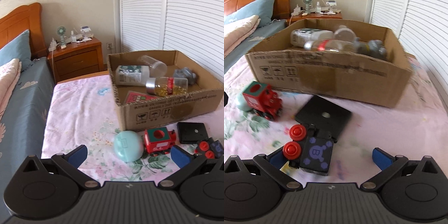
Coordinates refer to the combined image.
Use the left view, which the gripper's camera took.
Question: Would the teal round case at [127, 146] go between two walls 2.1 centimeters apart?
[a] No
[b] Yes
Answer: [a] No

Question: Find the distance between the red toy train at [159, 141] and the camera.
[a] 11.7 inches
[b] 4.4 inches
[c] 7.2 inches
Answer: [c] 7.2 inches

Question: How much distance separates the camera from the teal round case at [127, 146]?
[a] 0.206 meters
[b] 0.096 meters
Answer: [a] 0.206 meters

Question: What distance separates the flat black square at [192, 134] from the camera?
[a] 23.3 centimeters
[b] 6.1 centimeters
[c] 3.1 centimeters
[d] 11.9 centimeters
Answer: [a] 23.3 centimeters

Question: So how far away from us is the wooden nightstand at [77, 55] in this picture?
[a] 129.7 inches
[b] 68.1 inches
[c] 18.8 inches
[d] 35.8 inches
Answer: [d] 35.8 inches

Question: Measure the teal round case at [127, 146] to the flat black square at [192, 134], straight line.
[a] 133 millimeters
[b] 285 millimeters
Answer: [a] 133 millimeters

